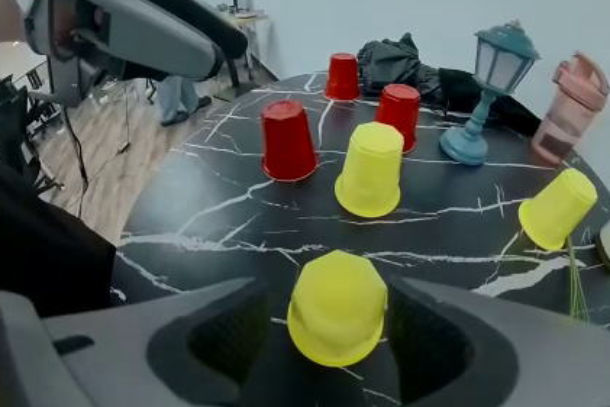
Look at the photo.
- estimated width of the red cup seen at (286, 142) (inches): 2.2
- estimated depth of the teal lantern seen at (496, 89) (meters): 0.209
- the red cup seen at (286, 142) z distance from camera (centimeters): 23.4
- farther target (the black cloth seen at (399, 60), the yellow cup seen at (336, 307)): black cloth
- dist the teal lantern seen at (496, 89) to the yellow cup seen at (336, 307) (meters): 0.281
